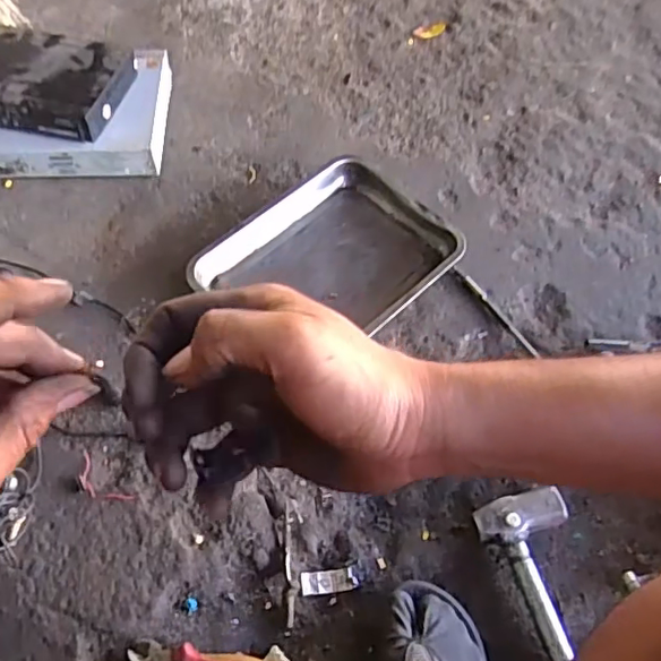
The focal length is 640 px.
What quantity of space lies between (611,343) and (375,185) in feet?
1.369

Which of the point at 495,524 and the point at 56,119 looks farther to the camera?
the point at 56,119

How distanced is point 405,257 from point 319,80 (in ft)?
1.375

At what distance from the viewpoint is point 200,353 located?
0.261m

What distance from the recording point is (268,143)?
1095 mm

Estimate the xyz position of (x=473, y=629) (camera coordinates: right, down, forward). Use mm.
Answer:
(157, 328, 702)

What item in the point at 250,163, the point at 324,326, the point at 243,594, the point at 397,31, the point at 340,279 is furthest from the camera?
the point at 397,31

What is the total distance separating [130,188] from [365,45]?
535mm

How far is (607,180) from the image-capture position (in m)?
1.060

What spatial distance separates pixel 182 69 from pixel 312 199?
0.402 meters

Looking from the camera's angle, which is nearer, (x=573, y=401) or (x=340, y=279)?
(x=573, y=401)

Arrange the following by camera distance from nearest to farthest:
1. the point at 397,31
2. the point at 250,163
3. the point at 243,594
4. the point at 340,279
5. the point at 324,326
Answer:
the point at 324,326
the point at 243,594
the point at 340,279
the point at 250,163
the point at 397,31

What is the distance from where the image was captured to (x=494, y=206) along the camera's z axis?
103.1cm

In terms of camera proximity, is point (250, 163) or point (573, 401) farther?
point (250, 163)

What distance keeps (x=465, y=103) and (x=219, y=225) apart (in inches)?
19.75

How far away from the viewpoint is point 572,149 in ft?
3.585

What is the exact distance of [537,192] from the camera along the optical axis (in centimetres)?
104.2

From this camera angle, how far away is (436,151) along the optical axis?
3.570ft

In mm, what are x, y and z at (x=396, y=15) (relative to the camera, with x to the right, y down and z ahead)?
(131, -623, 1269)

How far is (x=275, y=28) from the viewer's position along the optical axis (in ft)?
4.083

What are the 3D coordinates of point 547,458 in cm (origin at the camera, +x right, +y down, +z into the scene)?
(9.4, 5.6, 27.7)

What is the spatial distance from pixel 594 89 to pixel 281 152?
578mm

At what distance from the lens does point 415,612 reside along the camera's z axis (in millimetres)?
688
